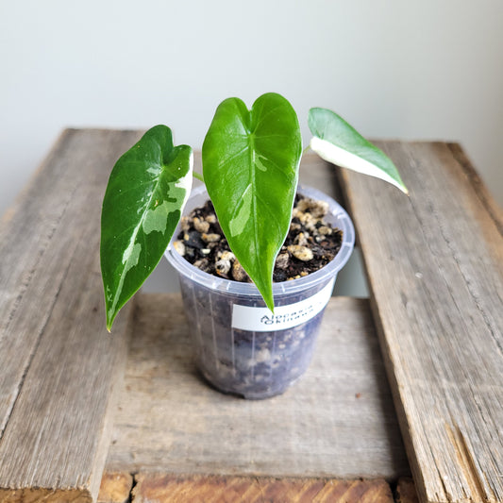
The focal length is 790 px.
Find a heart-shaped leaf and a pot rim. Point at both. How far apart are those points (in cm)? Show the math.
Heart-shaped leaf: at (254, 179), depth ≈ 35.7 cm
Pot rim: at (281, 286), depth ≈ 40.5 cm
Difference across the image ≈ 5.2 cm
Depth difference = 40.5 - 35.7 = 4.8 cm
Straight-line distance = √(difference across the image² + depth difference²) = √(5.2² + 4.8²) = 7.1 cm
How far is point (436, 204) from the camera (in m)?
0.58
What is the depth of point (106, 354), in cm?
45.3
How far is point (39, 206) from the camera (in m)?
0.57
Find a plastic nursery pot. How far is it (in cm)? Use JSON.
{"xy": [250, 325], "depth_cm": 41.9}
